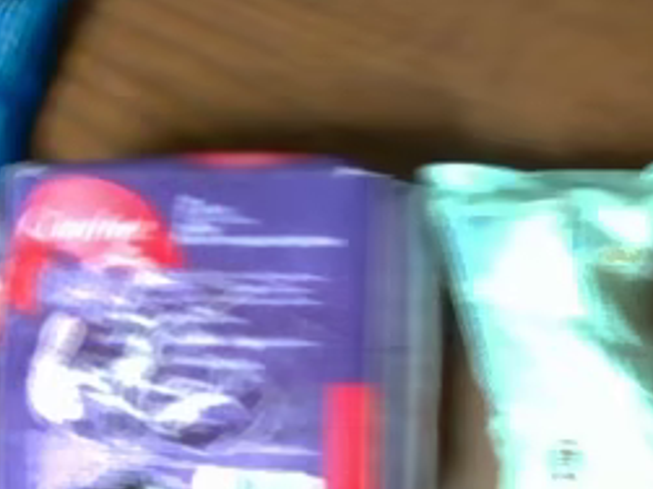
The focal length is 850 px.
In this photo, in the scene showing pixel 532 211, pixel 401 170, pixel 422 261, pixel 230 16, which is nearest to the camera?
pixel 532 211

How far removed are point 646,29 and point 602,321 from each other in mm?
110

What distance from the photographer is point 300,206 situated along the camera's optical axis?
0.821 feet

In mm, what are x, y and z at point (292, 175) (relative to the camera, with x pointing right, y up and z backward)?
(-9, 20, -253)

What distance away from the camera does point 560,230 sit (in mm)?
233

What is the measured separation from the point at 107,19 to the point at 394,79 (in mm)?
116

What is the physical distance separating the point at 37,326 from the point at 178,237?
0.168 feet

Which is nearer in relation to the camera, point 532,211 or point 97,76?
point 532,211

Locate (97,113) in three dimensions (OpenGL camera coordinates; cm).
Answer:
(-8.5, 5.0, -33.7)

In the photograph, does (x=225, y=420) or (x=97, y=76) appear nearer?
(x=225, y=420)

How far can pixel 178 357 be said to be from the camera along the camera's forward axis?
25.3 centimetres

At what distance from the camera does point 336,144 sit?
30.7 centimetres

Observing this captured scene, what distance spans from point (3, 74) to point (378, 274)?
16.6 cm

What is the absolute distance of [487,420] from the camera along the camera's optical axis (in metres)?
0.282

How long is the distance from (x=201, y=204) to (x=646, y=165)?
0.476ft

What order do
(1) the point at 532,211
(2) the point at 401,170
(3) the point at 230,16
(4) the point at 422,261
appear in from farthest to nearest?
1. (3) the point at 230,16
2. (2) the point at 401,170
3. (4) the point at 422,261
4. (1) the point at 532,211

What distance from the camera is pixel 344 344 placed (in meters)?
0.243

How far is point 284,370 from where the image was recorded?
24.5 centimetres

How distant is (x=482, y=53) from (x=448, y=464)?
14.3 cm

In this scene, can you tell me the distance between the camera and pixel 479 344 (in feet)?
0.851

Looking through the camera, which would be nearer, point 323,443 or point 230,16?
point 323,443

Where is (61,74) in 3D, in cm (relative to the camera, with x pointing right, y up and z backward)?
(-10.0, 6.6, -34.3)

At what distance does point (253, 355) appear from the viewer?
0.247 metres
